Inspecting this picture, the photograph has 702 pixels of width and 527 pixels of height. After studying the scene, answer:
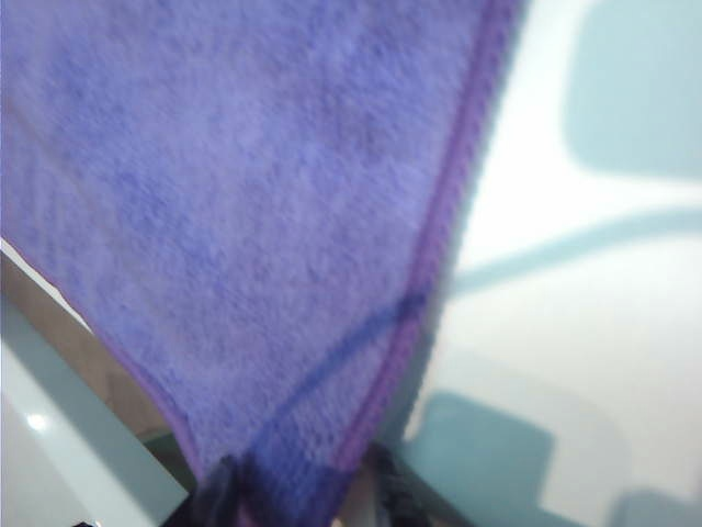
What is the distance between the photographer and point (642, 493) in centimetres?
7.2

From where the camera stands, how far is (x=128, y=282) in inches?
5.83

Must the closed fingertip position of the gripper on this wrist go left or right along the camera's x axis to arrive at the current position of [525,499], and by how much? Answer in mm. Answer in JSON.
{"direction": "right", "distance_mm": 37}

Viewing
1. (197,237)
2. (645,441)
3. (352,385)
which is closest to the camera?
(645,441)

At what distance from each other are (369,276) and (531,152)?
0.115 ft

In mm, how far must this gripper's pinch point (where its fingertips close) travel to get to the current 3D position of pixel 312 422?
9

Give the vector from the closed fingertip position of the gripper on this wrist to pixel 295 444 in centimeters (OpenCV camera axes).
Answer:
(-0.4, 0.2, 1.2)

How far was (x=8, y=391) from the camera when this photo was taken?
266mm

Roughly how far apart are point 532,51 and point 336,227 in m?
0.04

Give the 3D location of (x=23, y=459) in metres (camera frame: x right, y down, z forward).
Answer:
(-0.178, 0.105, 0.266)

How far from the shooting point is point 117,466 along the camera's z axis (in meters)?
0.23

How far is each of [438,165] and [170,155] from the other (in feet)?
0.25

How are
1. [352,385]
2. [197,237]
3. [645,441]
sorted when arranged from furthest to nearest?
1. [197,237]
2. [352,385]
3. [645,441]

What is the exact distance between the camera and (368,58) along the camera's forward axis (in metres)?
0.08

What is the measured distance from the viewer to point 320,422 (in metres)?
0.10

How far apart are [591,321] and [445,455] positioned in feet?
0.12

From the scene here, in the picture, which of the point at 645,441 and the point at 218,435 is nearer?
the point at 645,441

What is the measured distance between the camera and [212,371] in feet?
0.42

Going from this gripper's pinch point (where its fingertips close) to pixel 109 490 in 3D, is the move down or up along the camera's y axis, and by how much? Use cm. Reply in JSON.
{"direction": "down", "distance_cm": 6.3}

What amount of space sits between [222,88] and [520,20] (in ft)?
0.21

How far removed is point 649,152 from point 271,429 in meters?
0.09

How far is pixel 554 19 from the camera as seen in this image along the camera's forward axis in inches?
2.72

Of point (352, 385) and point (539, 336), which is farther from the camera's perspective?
point (352, 385)

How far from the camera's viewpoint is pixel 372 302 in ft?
0.30

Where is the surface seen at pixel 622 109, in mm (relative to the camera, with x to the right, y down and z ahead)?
(35, -20, 66)

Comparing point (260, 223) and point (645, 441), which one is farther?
point (260, 223)

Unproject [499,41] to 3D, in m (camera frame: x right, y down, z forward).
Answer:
(0.020, -0.032, 0.072)
